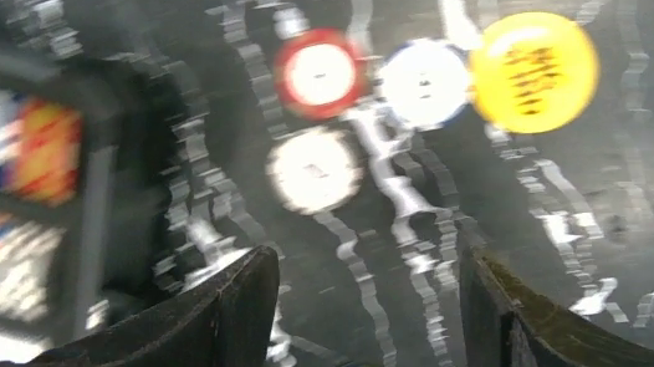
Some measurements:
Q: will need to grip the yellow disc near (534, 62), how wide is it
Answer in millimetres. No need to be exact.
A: To grasp the yellow disc near (534, 62), the gripper must open about 53 mm.
